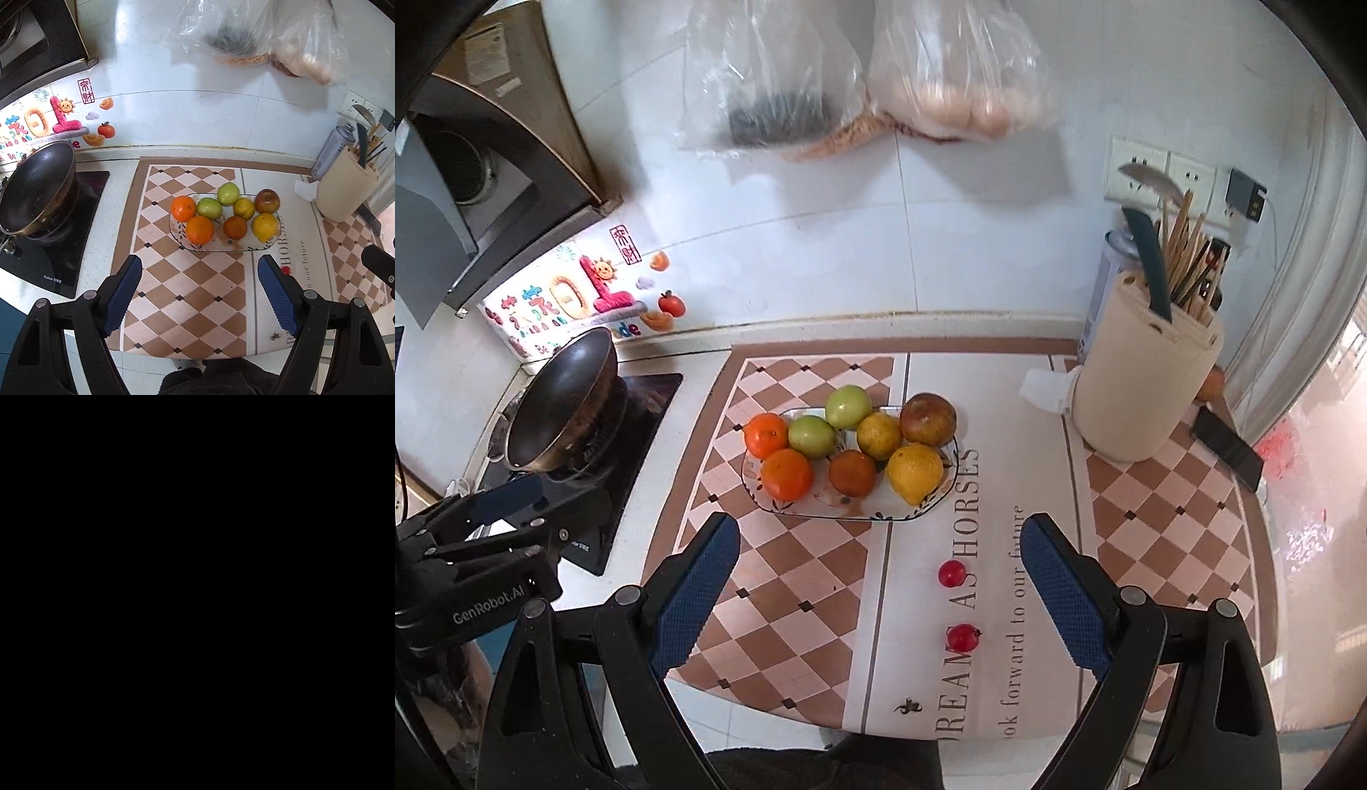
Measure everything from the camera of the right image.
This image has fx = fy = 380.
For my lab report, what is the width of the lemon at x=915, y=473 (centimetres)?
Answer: roughly 6.3 cm
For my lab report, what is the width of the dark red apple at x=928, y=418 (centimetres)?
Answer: roughly 6.5 cm
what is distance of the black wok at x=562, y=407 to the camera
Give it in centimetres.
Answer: roughly 55.3 cm
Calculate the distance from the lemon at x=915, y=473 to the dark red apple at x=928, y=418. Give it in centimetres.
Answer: roughly 6.3 cm
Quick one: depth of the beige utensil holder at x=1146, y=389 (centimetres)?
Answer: roughly 32.5 cm
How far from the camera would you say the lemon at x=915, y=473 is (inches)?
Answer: roughly 15.5 in
